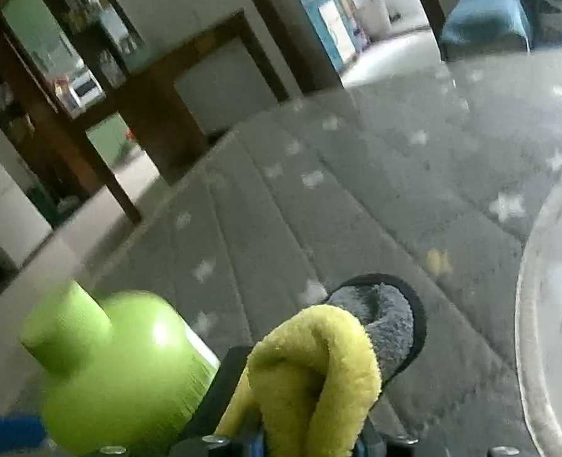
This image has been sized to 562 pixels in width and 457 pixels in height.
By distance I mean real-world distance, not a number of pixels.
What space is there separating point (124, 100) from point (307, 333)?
6.756 ft

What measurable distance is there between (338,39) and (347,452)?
338.7cm

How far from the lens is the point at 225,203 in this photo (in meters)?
0.459

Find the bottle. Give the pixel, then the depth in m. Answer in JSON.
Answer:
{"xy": [118, 373], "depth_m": 0.134}

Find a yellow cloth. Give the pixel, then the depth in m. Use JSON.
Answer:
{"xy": [312, 412], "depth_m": 0.104}

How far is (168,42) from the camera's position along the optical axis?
249.5 cm

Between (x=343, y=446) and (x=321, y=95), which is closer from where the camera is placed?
(x=343, y=446)

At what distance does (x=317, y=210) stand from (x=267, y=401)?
0.836ft

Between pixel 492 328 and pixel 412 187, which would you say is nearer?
pixel 492 328

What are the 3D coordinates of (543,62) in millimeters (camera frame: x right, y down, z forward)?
(259, -180, 396)

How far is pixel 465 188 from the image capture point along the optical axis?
0.289 meters

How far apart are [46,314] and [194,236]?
0.965 feet

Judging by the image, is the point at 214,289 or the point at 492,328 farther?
the point at 214,289

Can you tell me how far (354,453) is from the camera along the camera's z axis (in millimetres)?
90

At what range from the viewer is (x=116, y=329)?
14.5 cm

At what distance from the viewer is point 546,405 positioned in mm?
150

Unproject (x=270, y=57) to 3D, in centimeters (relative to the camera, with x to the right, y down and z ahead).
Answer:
(-6.3, -90.9, 233.8)

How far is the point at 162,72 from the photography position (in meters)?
1.773

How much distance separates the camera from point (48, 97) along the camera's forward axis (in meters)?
3.681
